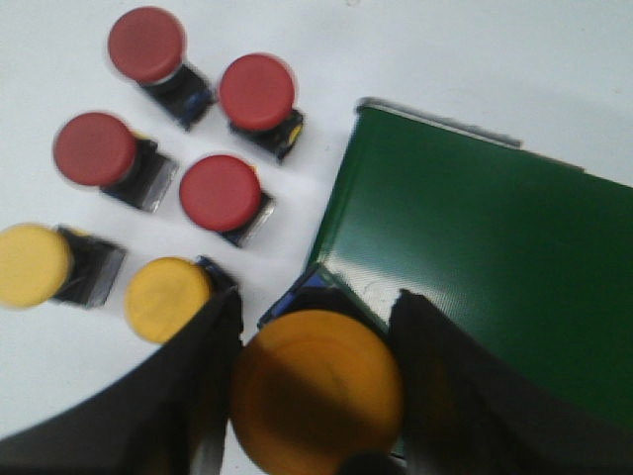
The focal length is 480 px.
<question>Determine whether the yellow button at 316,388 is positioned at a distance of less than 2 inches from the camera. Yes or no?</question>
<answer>No.</answer>
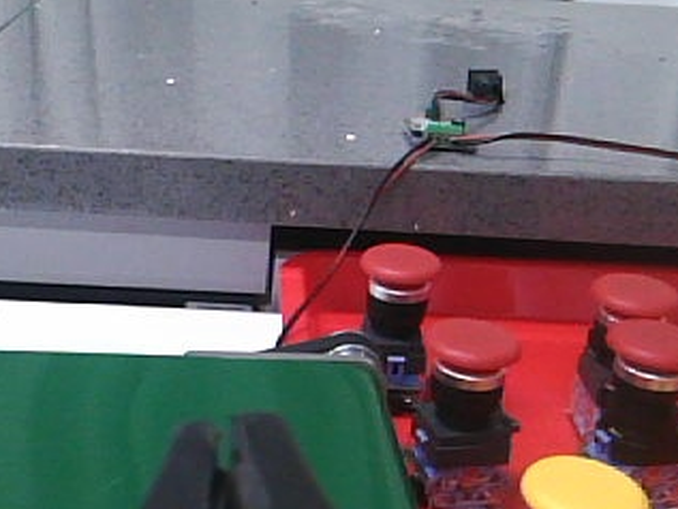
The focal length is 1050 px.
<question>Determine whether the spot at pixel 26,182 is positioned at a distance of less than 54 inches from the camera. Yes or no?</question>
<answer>Yes.</answer>
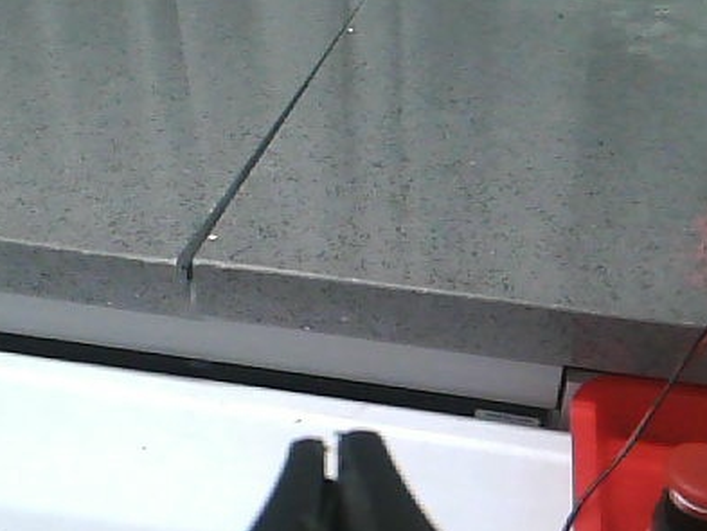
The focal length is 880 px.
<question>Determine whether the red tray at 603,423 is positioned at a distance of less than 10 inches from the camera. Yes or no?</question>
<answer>No.</answer>
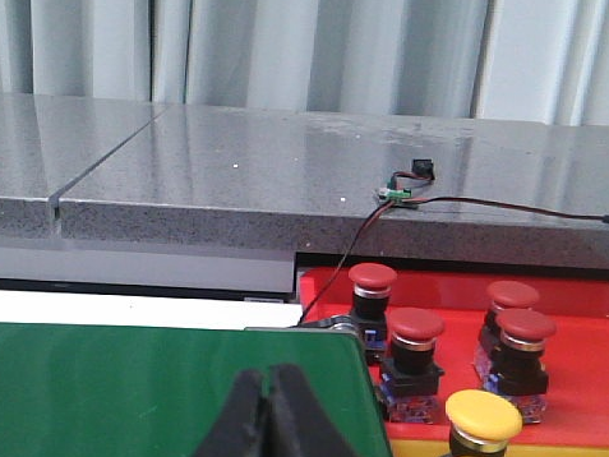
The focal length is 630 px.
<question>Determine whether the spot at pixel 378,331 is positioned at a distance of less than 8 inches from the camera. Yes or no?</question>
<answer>No.</answer>
